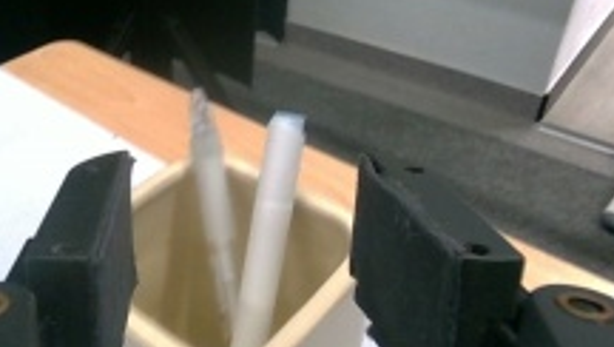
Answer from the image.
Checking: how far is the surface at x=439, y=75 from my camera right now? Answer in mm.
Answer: 1721
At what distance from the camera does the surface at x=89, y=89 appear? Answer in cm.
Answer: 50.5
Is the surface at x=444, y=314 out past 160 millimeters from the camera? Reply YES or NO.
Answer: NO
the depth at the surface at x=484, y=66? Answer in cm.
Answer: 165.5
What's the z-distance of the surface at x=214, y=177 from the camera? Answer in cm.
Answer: 21.9
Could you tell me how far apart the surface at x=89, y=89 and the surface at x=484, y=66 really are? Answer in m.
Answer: 1.320
